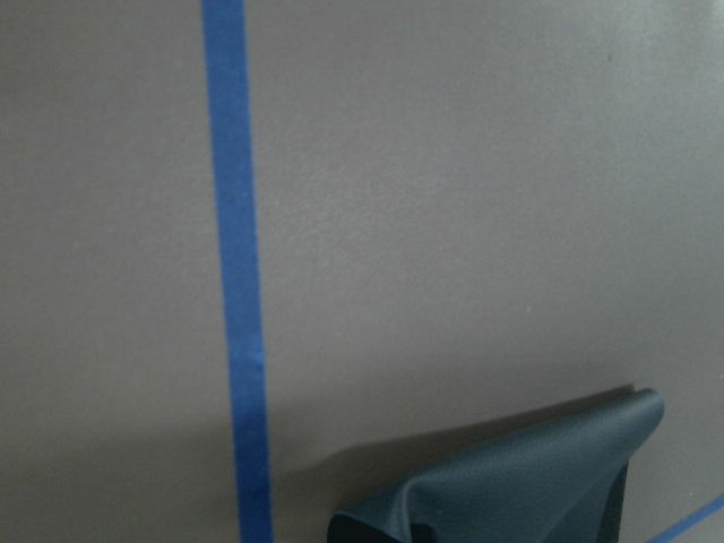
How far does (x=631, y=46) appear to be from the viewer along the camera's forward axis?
20.7 cm

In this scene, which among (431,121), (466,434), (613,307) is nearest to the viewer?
(431,121)

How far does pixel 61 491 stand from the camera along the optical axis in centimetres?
12.9

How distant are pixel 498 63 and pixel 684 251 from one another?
0.152 meters

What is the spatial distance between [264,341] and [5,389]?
0.204ft

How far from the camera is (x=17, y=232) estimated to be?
11.4 cm

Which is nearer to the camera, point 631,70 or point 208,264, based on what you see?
point 208,264

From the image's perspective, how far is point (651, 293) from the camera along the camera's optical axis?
0.813 feet

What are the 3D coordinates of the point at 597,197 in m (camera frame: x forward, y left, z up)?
(0.214, -0.097, 0.030)

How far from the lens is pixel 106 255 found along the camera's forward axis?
12.4 cm

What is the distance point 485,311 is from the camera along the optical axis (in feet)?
0.633

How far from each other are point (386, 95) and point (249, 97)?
4.2 cm

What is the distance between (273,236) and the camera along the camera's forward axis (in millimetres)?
145

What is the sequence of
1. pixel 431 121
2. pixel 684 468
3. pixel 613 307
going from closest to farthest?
pixel 431 121, pixel 613 307, pixel 684 468

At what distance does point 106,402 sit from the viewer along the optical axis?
13.1 centimetres

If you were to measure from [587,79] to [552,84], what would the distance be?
2.0cm

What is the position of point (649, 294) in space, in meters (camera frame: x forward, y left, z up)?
(0.248, -0.137, -0.012)

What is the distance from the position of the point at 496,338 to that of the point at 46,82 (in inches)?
6.36

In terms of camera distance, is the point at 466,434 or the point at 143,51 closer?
the point at 143,51

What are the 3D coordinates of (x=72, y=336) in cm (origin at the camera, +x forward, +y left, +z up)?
(12.4, 6.9, -1.6)

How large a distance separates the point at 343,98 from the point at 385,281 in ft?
0.187

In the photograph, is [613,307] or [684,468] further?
[684,468]

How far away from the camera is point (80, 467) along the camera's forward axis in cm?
13.1
